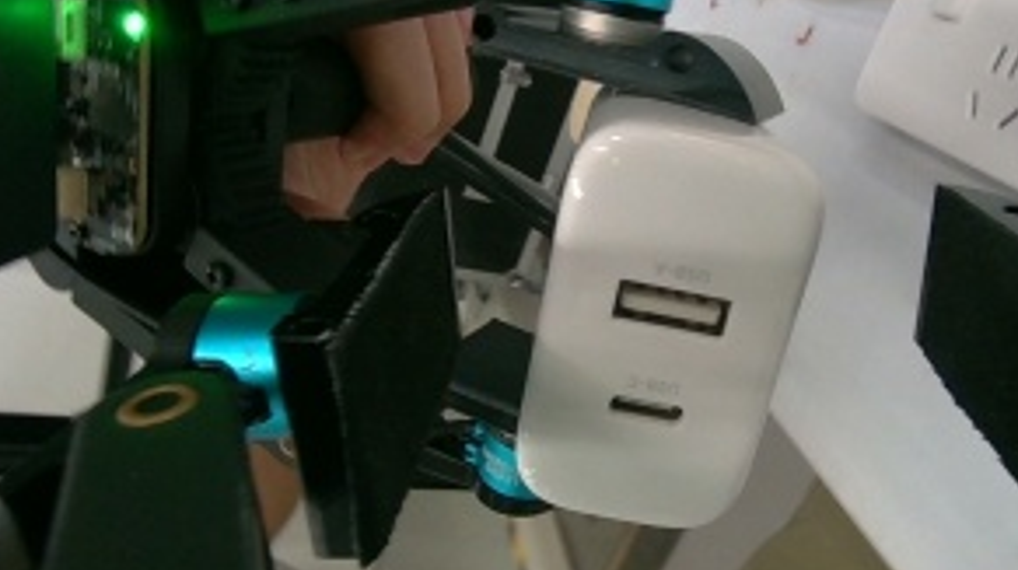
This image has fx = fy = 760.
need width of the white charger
1.4 inches
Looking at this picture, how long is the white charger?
2.5 inches
